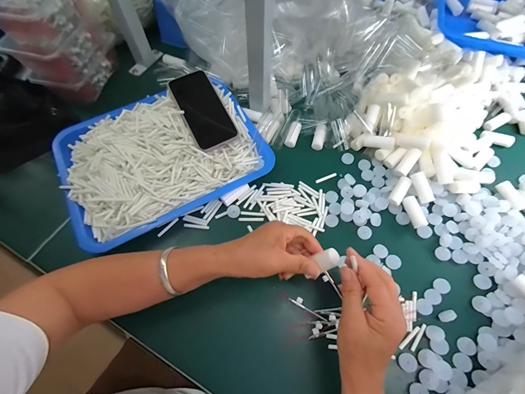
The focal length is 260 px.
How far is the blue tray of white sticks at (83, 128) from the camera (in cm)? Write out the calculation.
Edges: (69, 215), (255, 126)
Real span ≈ 35.3 cm
Span in the image = √((255 − 69)² + (215 − 126)²) = 206 px
Distance from the camera = focal length × real span ÷ span in the image = 260 × 35.3 ÷ 206 = 44.6 cm
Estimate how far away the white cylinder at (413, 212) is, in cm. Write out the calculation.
Edges: (406, 196), (422, 227)
Real span ≈ 5.4 cm
Span in the image = √((422 − 406)² + (227 − 196)²) = 35 px
Distance from the camera = focal length × real span ÷ span in the image = 260 × 5.4 ÷ 35 = 40.1 cm
